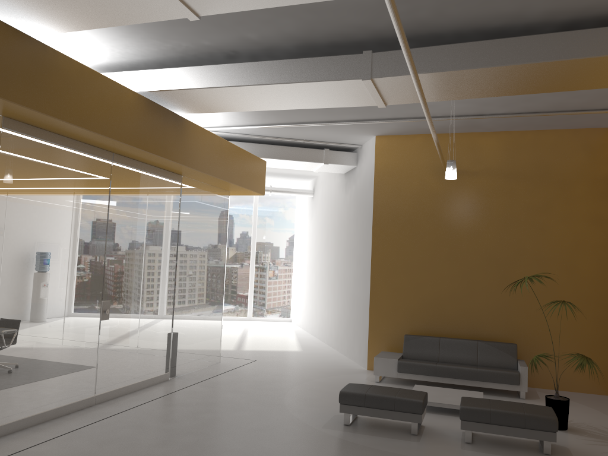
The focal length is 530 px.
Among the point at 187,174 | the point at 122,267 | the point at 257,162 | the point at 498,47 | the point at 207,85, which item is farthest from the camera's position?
the point at 257,162

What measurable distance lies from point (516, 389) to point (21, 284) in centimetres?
706

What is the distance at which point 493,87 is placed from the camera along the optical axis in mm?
6055

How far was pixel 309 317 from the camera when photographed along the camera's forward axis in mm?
15177

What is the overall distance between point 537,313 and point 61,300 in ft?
24.6

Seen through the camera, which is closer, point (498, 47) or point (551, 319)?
point (498, 47)

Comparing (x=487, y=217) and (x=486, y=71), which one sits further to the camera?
(x=487, y=217)

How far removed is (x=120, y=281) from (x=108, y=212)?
972 mm

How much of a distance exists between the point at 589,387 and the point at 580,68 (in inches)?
227

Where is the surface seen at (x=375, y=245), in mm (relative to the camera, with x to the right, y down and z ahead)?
(1373, 336, 10105)

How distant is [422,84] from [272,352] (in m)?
7.28

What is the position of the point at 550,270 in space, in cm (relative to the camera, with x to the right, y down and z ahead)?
(426, 73, 910)

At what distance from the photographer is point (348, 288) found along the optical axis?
37.6ft

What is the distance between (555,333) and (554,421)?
3.77 metres

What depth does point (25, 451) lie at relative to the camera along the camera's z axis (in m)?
5.06

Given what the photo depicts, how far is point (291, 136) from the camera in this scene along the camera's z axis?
10.7m

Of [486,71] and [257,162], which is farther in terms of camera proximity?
[257,162]

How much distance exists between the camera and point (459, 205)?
9.67 meters

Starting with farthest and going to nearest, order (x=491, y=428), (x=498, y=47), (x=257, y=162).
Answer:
(x=257, y=162) > (x=491, y=428) > (x=498, y=47)

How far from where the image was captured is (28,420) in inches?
227

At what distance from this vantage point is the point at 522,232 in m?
9.30

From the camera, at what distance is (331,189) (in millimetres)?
13476

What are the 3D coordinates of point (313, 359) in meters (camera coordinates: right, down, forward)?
(0.19, 2.70, 10.81)
